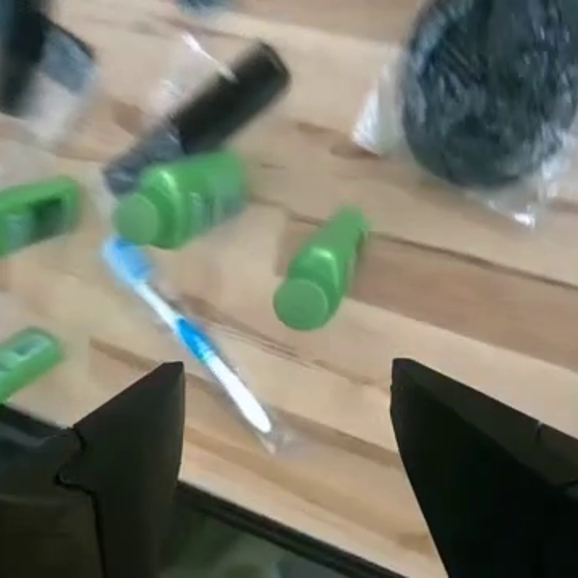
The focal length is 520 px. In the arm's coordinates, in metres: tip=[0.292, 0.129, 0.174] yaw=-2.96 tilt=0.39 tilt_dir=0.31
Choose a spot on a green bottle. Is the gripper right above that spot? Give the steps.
Green bottle: pixel (320, 272)
Going straight down, the gripper lands at: (402, 191)
Gap right in the image ≈ -0.020 m
Gap up in the image ≈ -0.015 m
Image right, in the arm's axes = (cos(yaw), sin(yaw)) = (cos(-2.96), sin(-2.96)) = (-0.984, -0.181)
Image up, in the arm's axes = (-sin(yaw), cos(yaw)) = (0.181, -0.984)
Move = gap right × image right + gap up × image up = -0.020 × (-0.984, -0.181) + (-0.015) × (0.181, -0.984) = (0.017, 0.018) m
New position = tip + move = (0.292, 0.129) + (0.017, 0.018) = (0.309, 0.147) m
Distance to move = √(0.017² + 0.018²) = 0.025 m
Lined up (within 0.02 m)? 0.025 ≥ 0.02, so no
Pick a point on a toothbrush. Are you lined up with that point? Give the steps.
Toothbrush: pixel (190, 339)
Going straight down, the gripper lands at: (402, 191)
Gap right in the image ≈ -0.119 m
Gap up in the image ≈ -0.102 m
Image right, in the arm's axes = (cos(yaw), sin(yaw)) = (cos(-2.96), sin(-2.96)) = (-0.984, -0.181)
Image up, in the arm's axes = (-sin(yaw), cos(yaw)) = (0.181, -0.984)
Move = gap right × image right + gap up × image up = -0.119 × (-0.984, -0.181) + (-0.102) × (0.181, -0.984) = (0.099, 0.122) m
New position = tip + move = (0.292, 0.129) + (0.099, 0.122) = (0.391, 0.251) m
Distance to move = √(0.099² + 0.122²) = 0.157 m
Lined up (within 0.02 m)? 0.157 ≥ 0.02, so no
